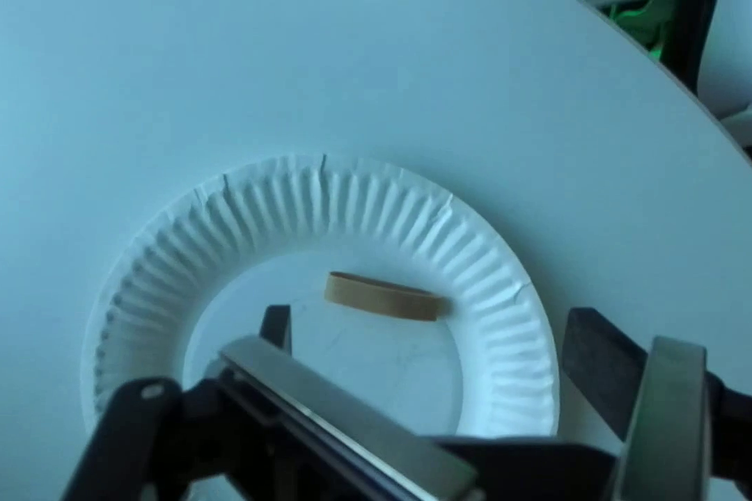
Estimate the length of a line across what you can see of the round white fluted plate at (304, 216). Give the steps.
Actual span ≈ 21.3 cm
Edge pixels: (103, 290), (537, 298)
Apparent span = √((537 − 103)² + (298 − 290)²) = 434 px
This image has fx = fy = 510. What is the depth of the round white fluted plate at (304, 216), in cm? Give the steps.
Distance from the camera = focal length × actual span ÷ apparent span = 510 × 21.3 ÷ 434 = 25.0 cm
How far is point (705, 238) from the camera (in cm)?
24.2
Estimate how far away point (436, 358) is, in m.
0.256
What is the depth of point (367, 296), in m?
0.245
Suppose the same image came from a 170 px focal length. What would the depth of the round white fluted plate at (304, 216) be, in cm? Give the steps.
Distance from the camera = focal length × actual span ÷ apparent span = 170 × 21.3 ÷ 434 = 8.3 cm
